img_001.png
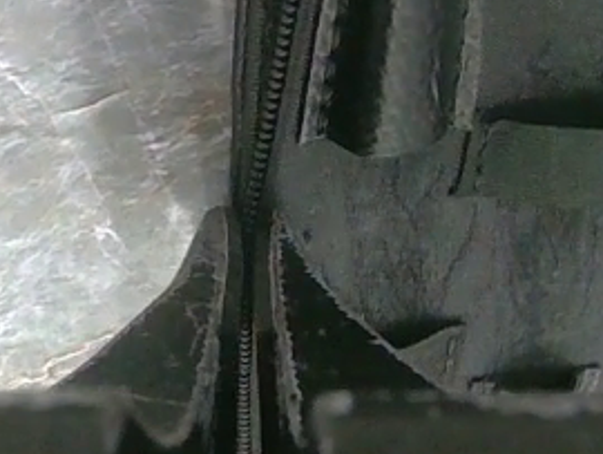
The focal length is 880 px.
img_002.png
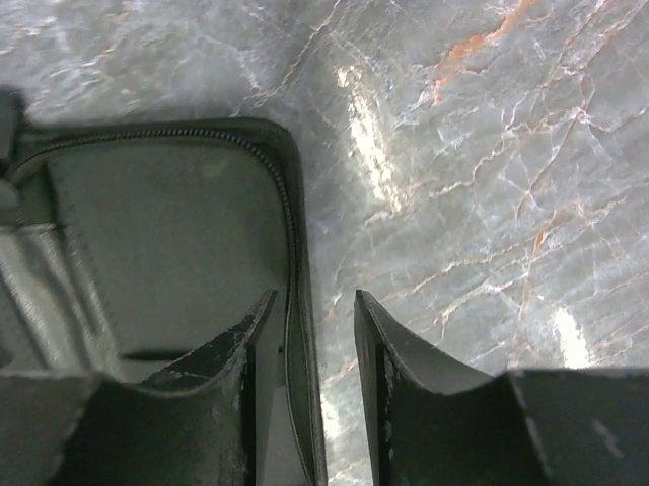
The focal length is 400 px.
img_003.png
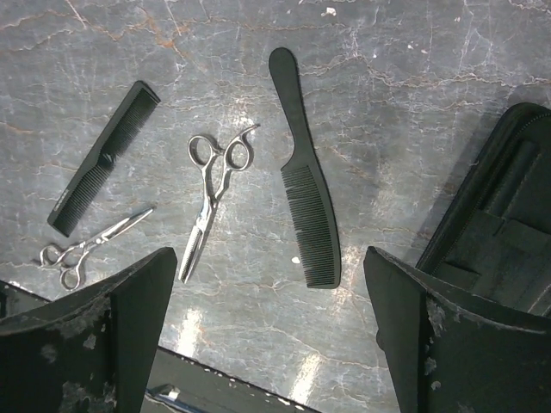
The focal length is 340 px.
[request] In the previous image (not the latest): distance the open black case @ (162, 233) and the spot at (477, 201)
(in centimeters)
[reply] Best guess: 12.9 cm.
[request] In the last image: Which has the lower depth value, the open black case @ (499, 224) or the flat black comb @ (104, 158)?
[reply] The open black case is nearer the lens.
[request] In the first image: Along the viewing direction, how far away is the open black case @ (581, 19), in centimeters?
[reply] 14.2 cm, roughly.
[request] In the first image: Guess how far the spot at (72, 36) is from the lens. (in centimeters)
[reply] About 12.9 cm.
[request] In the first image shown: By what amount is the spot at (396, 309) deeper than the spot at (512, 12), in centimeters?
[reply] 4.0 cm behind.
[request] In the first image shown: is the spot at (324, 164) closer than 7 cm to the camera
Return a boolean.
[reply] false
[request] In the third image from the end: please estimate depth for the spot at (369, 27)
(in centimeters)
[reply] Maybe 12.6 cm.
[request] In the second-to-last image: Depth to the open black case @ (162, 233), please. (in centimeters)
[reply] Roughly 15.8 cm.
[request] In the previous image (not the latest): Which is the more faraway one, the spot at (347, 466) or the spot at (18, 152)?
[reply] Probably the spot at (347, 466).
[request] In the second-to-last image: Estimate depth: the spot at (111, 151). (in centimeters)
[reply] Looks like 14.2 cm.
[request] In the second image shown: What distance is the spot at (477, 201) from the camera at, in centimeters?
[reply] Estimated at 16.5 cm.
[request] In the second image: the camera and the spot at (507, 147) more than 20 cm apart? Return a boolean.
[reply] false
